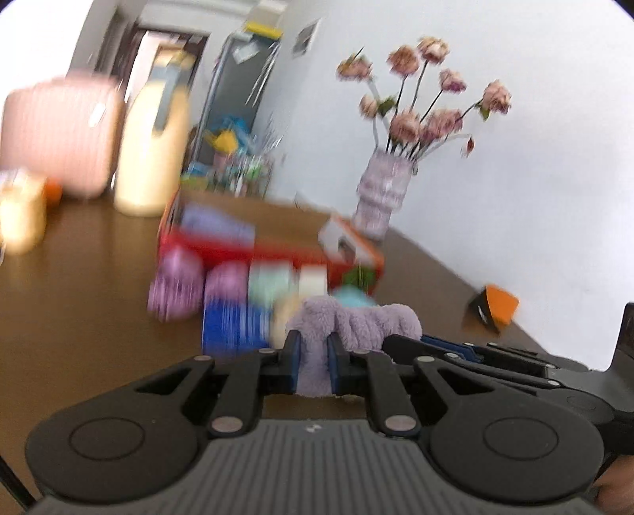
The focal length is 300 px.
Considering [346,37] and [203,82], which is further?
[203,82]

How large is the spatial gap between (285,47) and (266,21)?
103.7cm

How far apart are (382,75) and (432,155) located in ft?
1.82

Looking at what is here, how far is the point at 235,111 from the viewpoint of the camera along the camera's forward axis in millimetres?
2764

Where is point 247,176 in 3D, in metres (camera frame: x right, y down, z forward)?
(-0.510, -0.664, 2.133)

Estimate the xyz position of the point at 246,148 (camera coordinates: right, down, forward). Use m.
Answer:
(-0.591, -0.998, 2.367)

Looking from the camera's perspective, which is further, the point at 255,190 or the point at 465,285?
the point at 255,190

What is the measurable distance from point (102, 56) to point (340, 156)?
3.35 meters

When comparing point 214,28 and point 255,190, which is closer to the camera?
point 255,190

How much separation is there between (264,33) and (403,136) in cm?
298.9

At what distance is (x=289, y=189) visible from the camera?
1.92m

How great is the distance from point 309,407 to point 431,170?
87.1 cm

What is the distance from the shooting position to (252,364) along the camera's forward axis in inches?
3.40

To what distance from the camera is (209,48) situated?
3.45 m

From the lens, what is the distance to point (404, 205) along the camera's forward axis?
39.43 inches

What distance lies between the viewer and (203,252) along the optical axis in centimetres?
34.8

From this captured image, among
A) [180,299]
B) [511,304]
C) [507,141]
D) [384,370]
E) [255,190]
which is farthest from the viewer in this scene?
[255,190]

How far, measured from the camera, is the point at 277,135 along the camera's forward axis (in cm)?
220.5

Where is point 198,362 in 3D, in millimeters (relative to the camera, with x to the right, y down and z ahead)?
(-37, 32, 86)

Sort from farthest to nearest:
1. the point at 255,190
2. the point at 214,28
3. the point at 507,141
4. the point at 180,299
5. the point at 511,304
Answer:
the point at 214,28 → the point at 255,190 → the point at 507,141 → the point at 511,304 → the point at 180,299

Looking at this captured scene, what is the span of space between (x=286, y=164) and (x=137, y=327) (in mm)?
1888

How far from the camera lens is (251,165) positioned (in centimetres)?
209.8

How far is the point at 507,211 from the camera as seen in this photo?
2.148 feet
